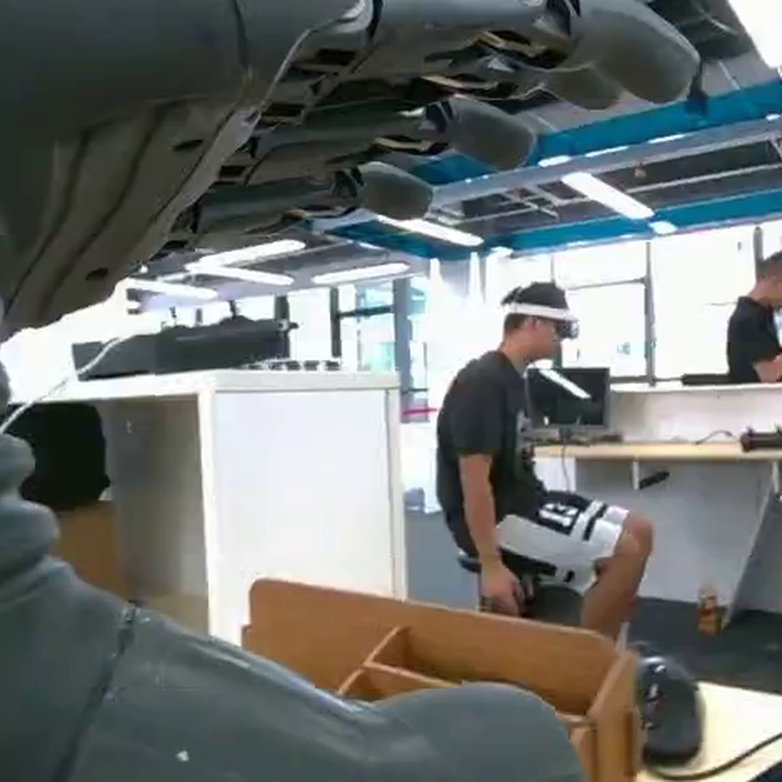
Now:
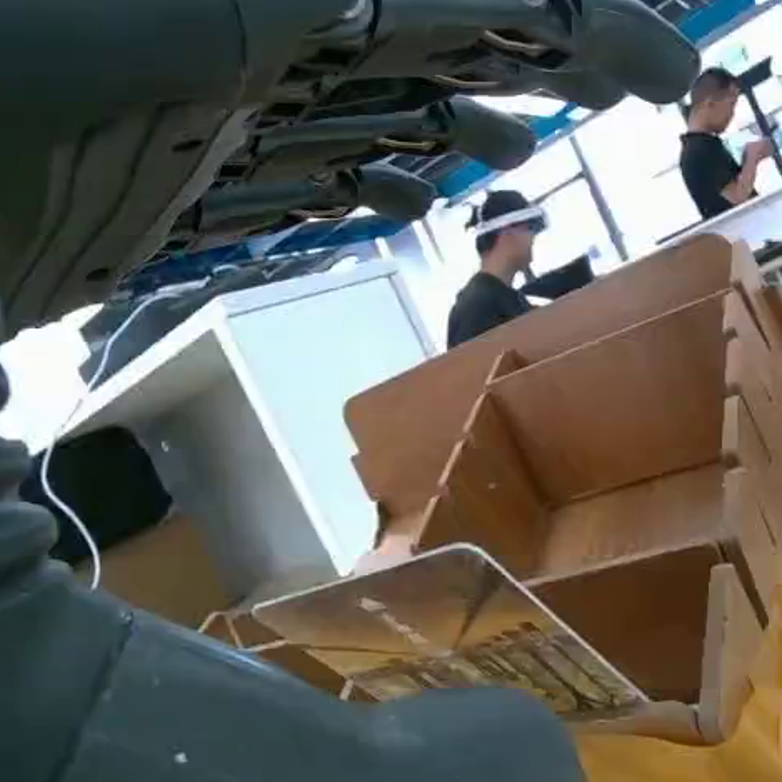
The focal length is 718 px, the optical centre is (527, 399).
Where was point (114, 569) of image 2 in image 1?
hidden
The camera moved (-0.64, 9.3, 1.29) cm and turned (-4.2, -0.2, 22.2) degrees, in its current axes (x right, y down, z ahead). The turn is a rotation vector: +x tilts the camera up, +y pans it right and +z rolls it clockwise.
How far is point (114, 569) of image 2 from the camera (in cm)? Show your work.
Match in image 1: hidden, so can't triangulate
Depth ≈ 70.9 cm
